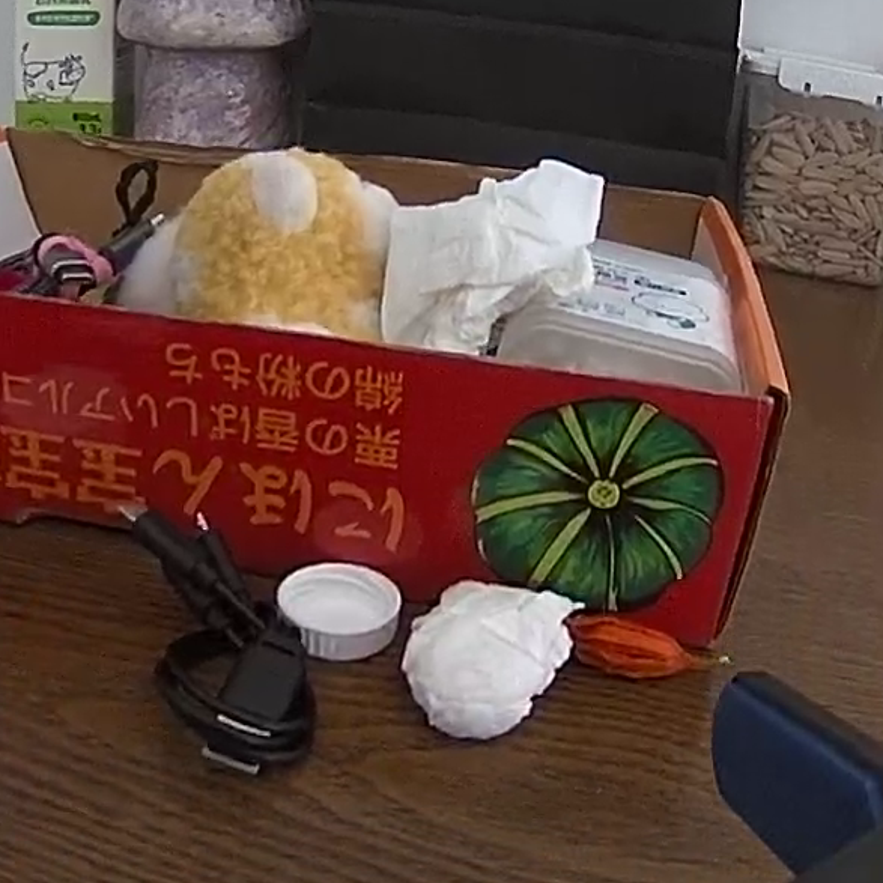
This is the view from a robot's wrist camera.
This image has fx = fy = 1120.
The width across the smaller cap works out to 2.9 centimeters.
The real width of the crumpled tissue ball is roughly 3.4 centimeters.
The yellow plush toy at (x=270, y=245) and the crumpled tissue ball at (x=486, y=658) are 12.4 centimeters apart.
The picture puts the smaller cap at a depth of 27.0 centimeters.
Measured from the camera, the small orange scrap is 25.9 centimeters away.
